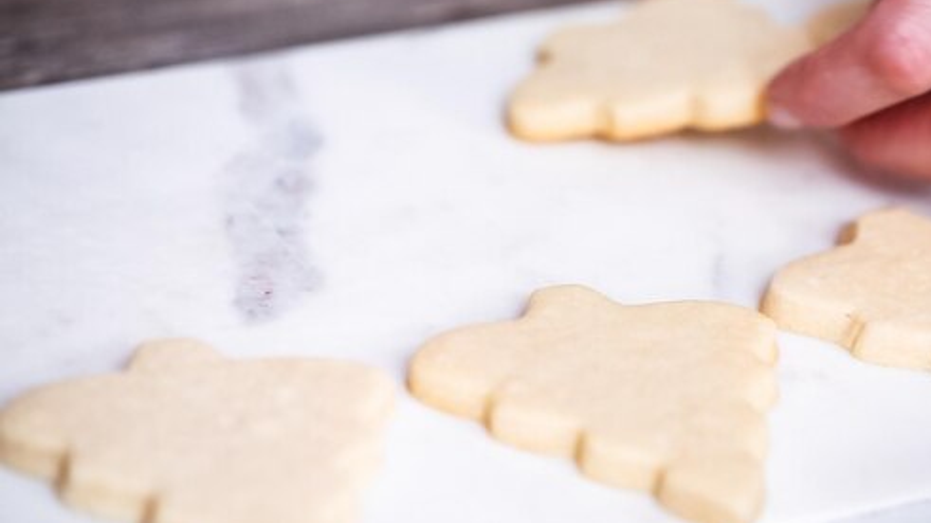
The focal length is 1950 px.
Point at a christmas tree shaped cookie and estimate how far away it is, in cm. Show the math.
Pixel: (620, 393)
Endpoints: (423, 347), (765, 427)
Span in pixels = √((765 - 423)² + (427 - 347)²) = 351 px
Physical span ≈ 7.0 cm
Depth = focal length · physical span / span in pixels = 1950 · 7.0 / 351 = 38.9 cm
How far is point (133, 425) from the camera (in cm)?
37.6
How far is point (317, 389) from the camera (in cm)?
38.6
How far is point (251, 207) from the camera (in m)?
0.448
